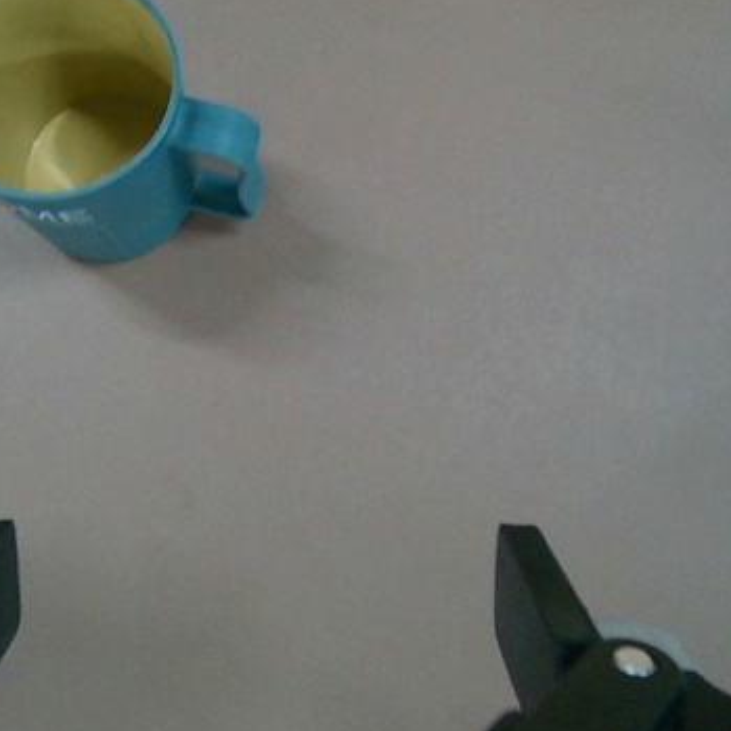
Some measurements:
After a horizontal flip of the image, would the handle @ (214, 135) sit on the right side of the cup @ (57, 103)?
no
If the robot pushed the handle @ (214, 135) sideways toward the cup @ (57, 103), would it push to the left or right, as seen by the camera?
left
